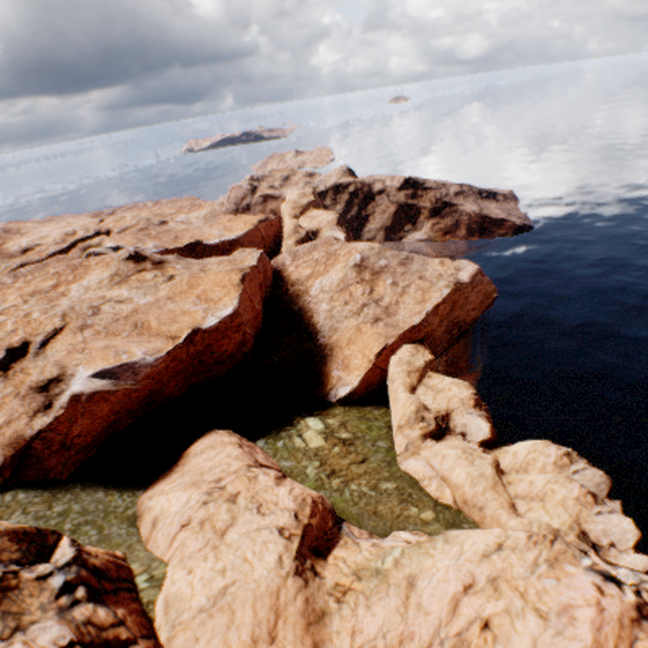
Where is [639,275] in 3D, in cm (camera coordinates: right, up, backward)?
(3958, 590, -6554)

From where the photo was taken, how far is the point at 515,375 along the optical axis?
49700mm

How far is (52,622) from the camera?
1908 cm

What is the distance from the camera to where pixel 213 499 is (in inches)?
1140

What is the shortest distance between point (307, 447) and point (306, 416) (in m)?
4.65

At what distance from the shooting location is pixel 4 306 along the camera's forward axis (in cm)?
5647

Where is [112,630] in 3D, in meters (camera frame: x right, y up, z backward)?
(-8.46, -12.35, -20.06)

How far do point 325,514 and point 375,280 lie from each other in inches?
1380

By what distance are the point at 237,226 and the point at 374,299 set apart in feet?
105

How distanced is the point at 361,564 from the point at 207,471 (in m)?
11.9

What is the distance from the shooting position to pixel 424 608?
21332 mm

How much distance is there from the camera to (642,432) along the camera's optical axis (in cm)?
4039

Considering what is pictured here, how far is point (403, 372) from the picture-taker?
145ft

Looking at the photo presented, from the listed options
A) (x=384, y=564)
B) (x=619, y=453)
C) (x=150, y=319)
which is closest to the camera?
(x=384, y=564)

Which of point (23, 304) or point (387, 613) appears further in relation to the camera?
point (23, 304)

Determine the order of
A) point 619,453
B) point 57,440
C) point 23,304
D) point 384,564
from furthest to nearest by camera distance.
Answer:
point 23,304, point 619,453, point 57,440, point 384,564

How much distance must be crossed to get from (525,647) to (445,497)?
50.2 ft

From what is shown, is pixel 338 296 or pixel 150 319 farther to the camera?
pixel 338 296

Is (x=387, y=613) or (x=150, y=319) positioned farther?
(x=150, y=319)

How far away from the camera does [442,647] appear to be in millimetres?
19786

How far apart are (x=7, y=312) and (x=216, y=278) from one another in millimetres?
23491

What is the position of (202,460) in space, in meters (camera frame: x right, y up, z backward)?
(-8.13, -9.21, -34.23)

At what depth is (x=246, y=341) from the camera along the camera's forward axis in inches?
1967
